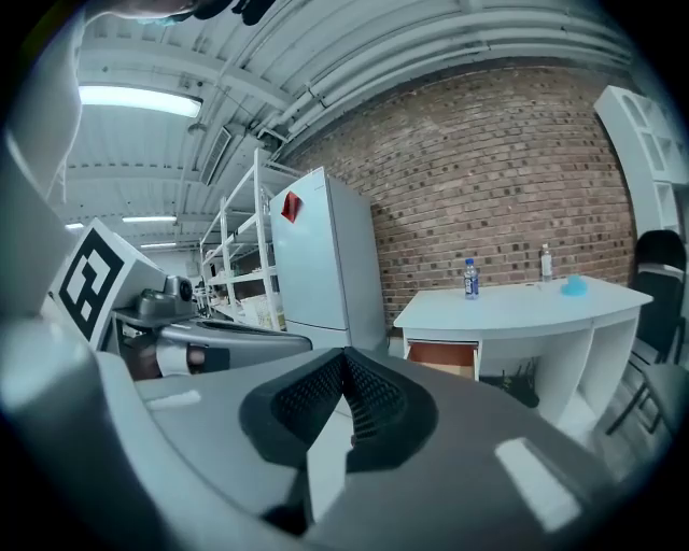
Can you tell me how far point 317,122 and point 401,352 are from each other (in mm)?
2517

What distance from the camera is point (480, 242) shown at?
0.87 m

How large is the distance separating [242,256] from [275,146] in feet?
6.11

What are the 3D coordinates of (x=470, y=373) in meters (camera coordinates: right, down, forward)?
(0.519, 0.432, 0.504)

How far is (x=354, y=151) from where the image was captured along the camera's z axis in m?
1.31

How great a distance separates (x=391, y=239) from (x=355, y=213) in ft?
1.23

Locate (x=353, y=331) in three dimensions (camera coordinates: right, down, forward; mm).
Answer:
(51, 342, 853)

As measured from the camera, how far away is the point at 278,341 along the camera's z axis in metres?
0.10

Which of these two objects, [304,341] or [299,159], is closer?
[304,341]

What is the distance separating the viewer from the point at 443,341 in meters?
0.58

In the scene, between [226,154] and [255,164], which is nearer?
[255,164]

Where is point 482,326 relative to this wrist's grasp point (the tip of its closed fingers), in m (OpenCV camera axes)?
(0.474, 0.142, 0.333)

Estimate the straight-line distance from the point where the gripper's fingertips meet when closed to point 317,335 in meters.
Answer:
0.86

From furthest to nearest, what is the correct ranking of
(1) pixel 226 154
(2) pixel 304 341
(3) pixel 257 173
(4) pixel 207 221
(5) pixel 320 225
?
1. (4) pixel 207 221
2. (1) pixel 226 154
3. (3) pixel 257 173
4. (5) pixel 320 225
5. (2) pixel 304 341

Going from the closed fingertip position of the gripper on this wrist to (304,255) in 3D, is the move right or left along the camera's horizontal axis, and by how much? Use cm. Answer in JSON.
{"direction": "left", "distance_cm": 21.4}

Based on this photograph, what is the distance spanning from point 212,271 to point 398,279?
360.7 cm

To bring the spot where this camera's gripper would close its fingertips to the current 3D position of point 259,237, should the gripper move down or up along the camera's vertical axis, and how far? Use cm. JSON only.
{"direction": "up", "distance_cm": 27.0}

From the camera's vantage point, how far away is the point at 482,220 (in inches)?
33.20

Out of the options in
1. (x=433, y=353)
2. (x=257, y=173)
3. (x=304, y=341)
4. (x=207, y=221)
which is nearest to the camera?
(x=304, y=341)

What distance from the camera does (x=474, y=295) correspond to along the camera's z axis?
2.263 feet

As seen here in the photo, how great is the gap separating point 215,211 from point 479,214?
16.773 feet

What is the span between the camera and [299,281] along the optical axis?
0.93 metres

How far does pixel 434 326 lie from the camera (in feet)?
1.77

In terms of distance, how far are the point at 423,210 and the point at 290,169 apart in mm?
1258

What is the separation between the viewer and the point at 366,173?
1273 millimetres

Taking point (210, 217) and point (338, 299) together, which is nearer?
point (338, 299)

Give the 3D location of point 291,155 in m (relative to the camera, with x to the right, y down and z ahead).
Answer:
(-0.679, -1.455, 1.813)
